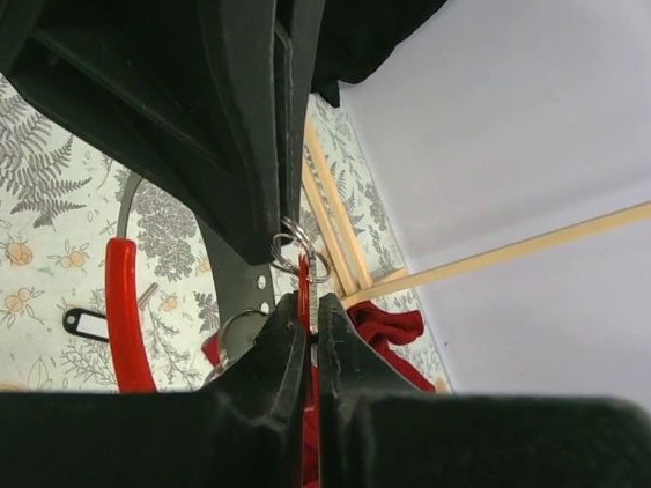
**Farther one, the spot at pixel 293,342 or the spot at pixel 612,108?**
Checking the spot at pixel 293,342 against the spot at pixel 612,108, the farther from the camera turns out to be the spot at pixel 612,108.

**Farther one, the spot at pixel 540,287 or the spot at pixel 280,150?**
Checking the spot at pixel 540,287 against the spot at pixel 280,150, the farther from the camera turns out to be the spot at pixel 540,287.

**Farther one, the spot at pixel 2,302 or the spot at pixel 555,233?**
Checking the spot at pixel 2,302 against the spot at pixel 555,233, the farther from the camera turns out to be the spot at pixel 555,233.

**How much is the distance from the spot at pixel 280,150 to the spot at pixel 612,108?**
Measured in 3D, the distance from the spot at pixel 280,150 to the spot at pixel 612,108 is 63.8 centimetres.

**what's the real distance the spot at pixel 540,287 to the spot at pixel 293,342**
The actual distance between the spot at pixel 540,287 and the spot at pixel 293,342 is close to 69.5 centimetres.

**In this picture, how far from the camera is the spot at pixel 206,217?**
In this image, the depth of the spot at pixel 206,217 is roughly 13.6 centimetres.

**Could you work out the distance between the spot at pixel 206,217 and the spot at pixel 555,233?**
Measured point to point, the spot at pixel 206,217 and the spot at pixel 555,233 are 43.9 centimetres apart.

